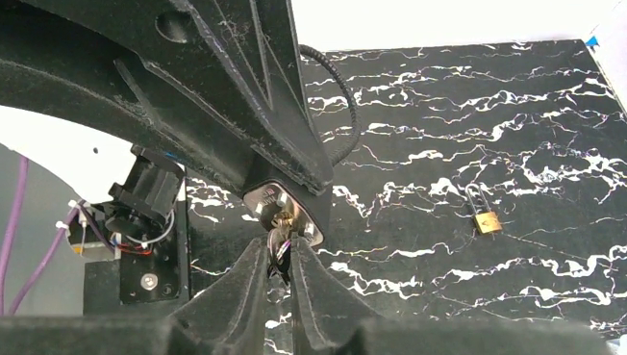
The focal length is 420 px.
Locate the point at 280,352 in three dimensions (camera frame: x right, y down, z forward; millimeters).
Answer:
(-39, 202, 473)

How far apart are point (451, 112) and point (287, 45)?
1.860 ft

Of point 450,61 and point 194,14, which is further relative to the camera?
point 450,61

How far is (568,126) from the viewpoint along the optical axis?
684mm

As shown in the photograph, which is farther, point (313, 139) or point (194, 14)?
point (313, 139)

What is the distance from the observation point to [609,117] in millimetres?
704

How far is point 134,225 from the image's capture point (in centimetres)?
40.9

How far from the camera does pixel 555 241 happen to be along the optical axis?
588 millimetres

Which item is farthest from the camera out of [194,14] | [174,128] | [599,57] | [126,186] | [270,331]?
[599,57]

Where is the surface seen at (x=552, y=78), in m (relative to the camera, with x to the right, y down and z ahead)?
(0.397, -0.165, 0.727)

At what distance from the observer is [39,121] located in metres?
0.325

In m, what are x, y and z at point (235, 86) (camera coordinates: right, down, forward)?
(-0.021, -0.024, 0.111)

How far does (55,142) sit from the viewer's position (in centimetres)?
33.5

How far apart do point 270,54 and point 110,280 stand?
0.438m

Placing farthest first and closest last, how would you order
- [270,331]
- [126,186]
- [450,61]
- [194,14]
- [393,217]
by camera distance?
[450,61]
[393,217]
[270,331]
[126,186]
[194,14]

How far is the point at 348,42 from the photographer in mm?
700

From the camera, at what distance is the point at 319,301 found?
90mm

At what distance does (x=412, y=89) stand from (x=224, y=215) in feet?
1.172

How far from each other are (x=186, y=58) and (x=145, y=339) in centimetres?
7.8

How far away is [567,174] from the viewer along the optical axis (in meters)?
0.642

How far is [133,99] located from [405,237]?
48.5cm

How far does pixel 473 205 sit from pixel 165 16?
0.568 m

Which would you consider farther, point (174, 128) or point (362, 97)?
point (362, 97)
